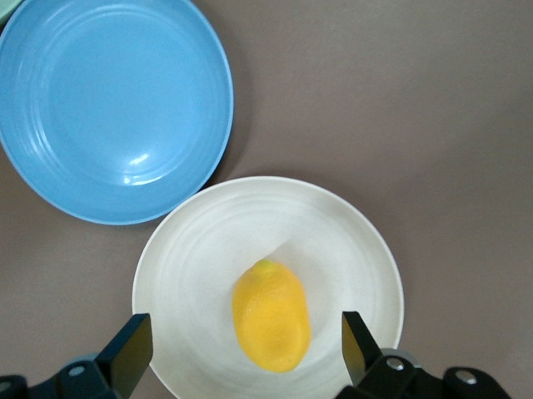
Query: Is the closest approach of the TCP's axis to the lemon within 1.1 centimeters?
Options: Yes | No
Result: No
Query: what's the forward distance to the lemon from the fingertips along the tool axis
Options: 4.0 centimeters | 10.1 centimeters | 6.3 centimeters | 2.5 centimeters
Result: 6.3 centimeters
